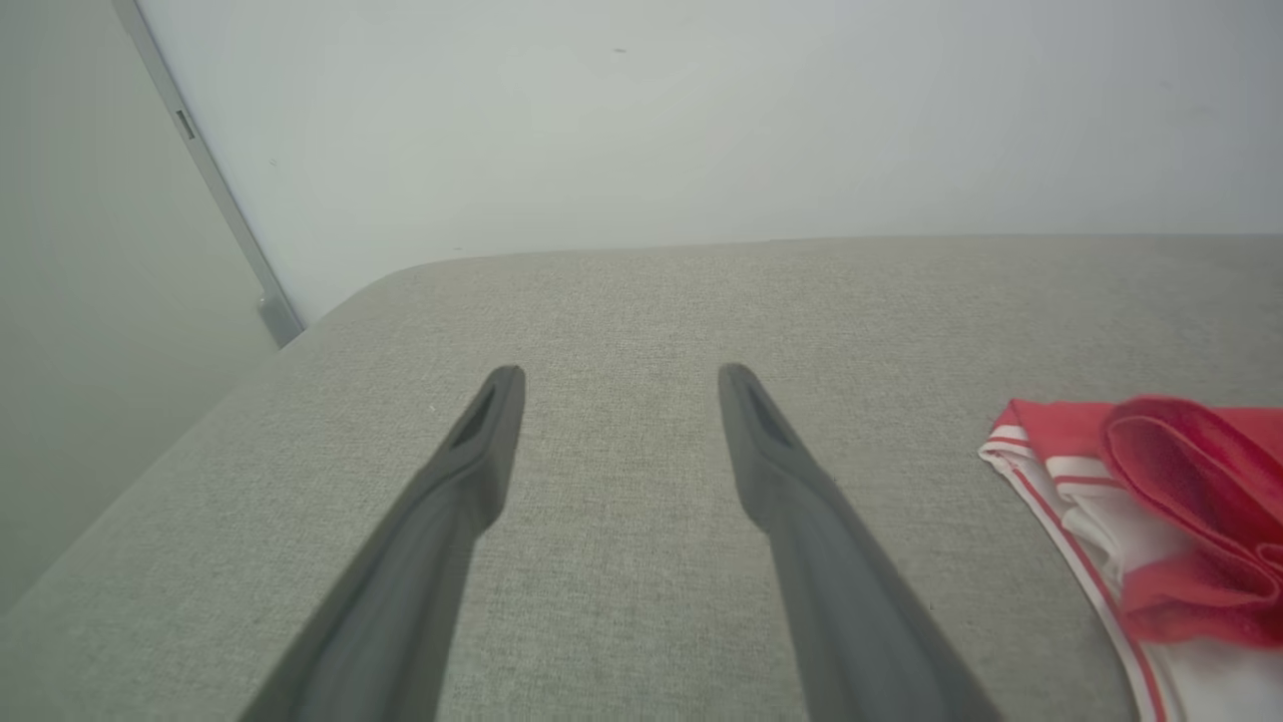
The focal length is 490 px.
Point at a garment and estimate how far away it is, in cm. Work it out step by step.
Location: (1153, 520)
Endpoints: (1130, 399), (1130, 685)
Apparent size = 685 − 399 = 286 px
Physical size ≈ 9.6 cm
Depth = focal length × physical size / apparent size = 490 × 9.6 / 286 = 16.4 cm
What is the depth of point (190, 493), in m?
0.27
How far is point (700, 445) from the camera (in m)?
0.24
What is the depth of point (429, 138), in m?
0.65
